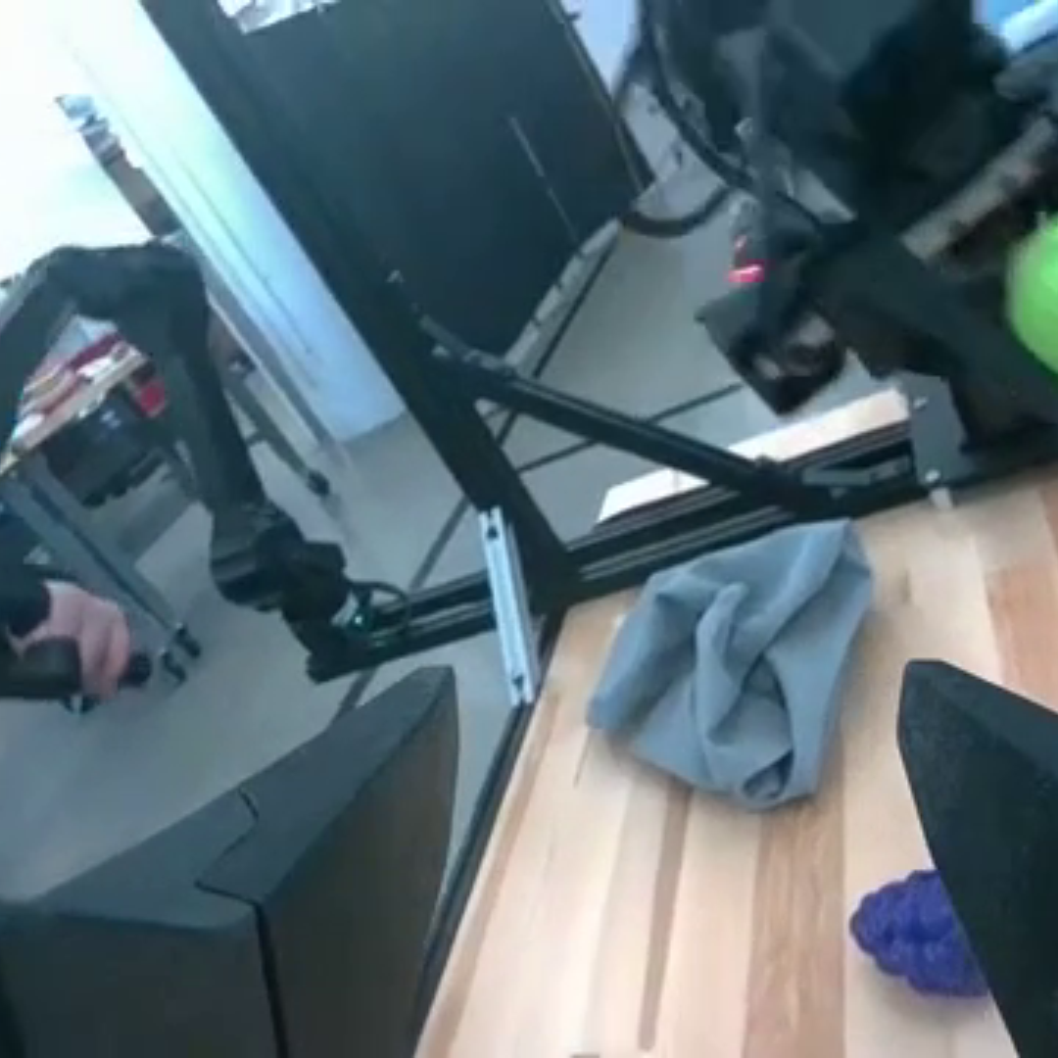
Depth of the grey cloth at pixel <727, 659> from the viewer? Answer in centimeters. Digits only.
54

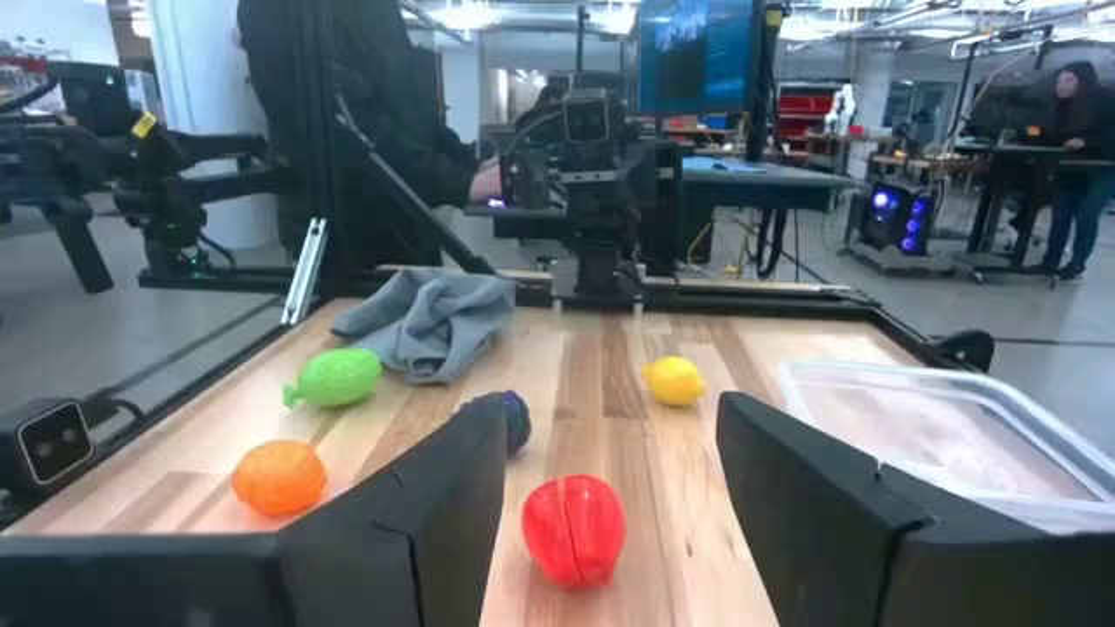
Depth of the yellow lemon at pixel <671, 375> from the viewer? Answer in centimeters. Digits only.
50

